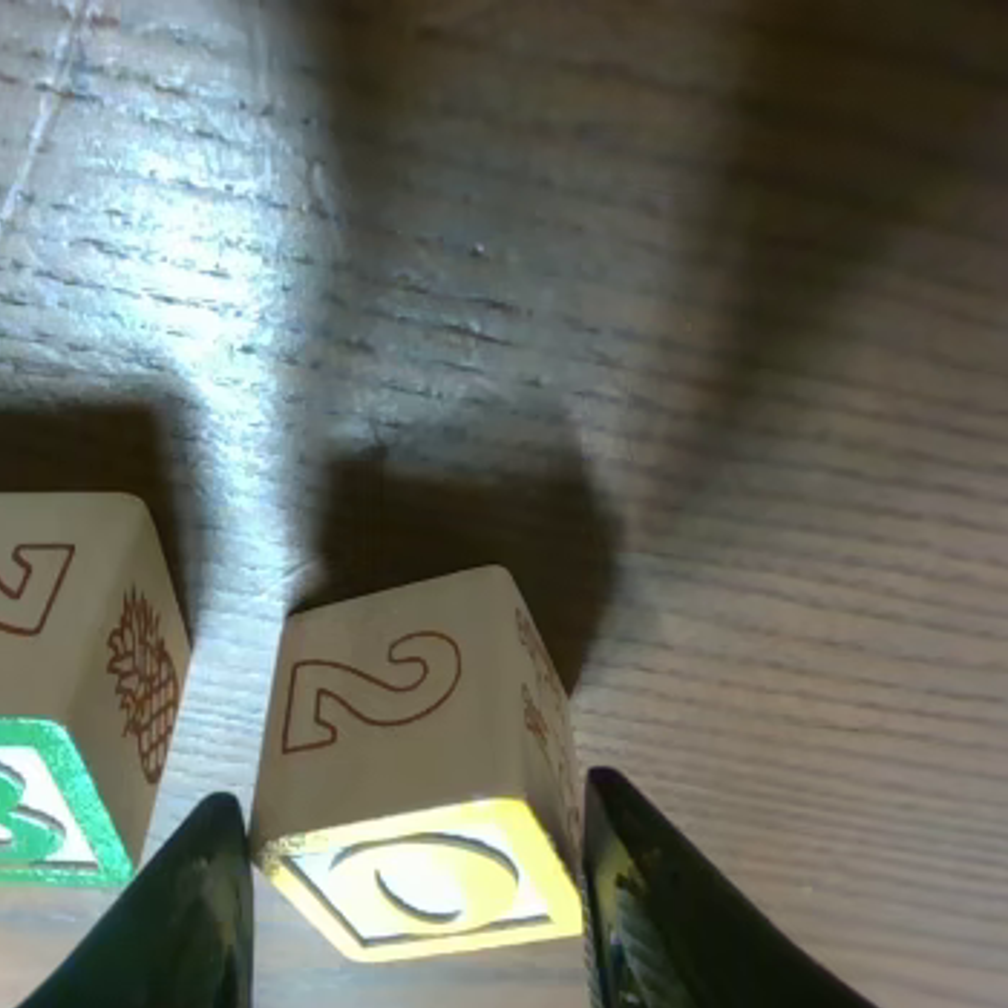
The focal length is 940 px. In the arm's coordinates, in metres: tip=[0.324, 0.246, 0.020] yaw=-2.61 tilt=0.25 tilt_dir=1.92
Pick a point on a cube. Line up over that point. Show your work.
Cube: at (413, 816)
Where the gripper would land: (386, 857)
Offset right in the picture ≈ 0.003 m
Offset up in the picture ≈ 0.013 m
Picture right, in the arm's axes = (cos(yaw), sin(yaw)) = (cos(-2.61), sin(-2.61)) = (-0.862, -0.507)
Picture up, in the arm's axes = (-sin(yaw), cos(yaw)) = (0.507, -0.862)
Move = offset right · picture right + offset up · picture up = 0.003 · (-0.862, -0.507) + 0.013 · (0.507, -0.862) = (0.004, -0.013) m
New position = tip + move = (0.324, 0.246) + (0.004, -0.013) = (0.328, 0.233) m
Length of the move = √(0.004² + (-0.013)²) = 0.014 m
Already lined up (within 0.02 m)? 0.014 < 0.02, so yes
